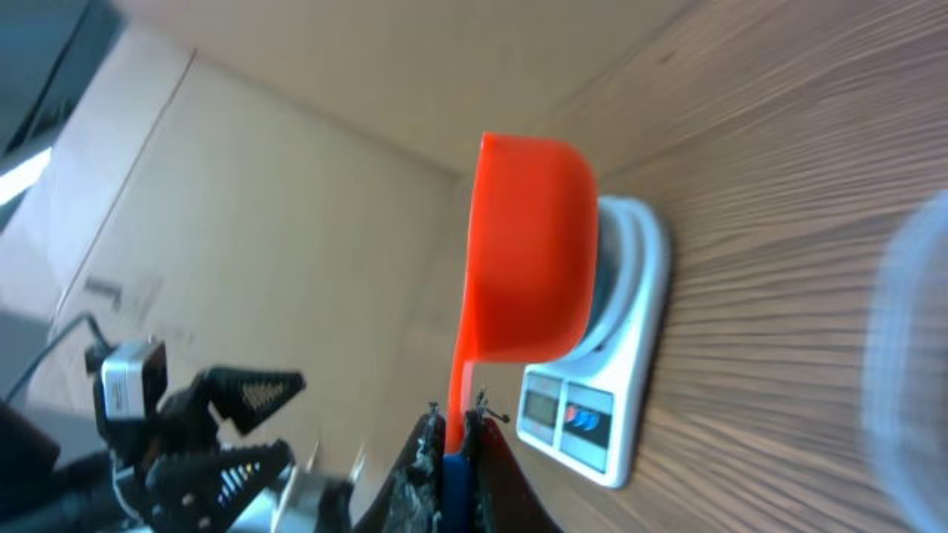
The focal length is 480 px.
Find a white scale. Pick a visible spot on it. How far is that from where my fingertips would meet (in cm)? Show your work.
Where the fingertips would meet: pixel (469, 440), depth ~ 9.5 cm
White scale: pixel (581, 394), depth ~ 37.1 cm
Ahead = object depth - fingertip depth = 37.1 - 9.5 = 27.6 cm
Right of the fingertips ~ 8.6 cm
Down from the fingertips ~ 6.6 cm
Distance = sqrt(ahead**2 + right**2 + down**2) = sqrt(27.6**2 + 8.6**2 + 6.6**2) = 29.7 cm
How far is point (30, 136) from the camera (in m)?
2.116
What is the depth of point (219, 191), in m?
1.019
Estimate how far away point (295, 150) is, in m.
1.053
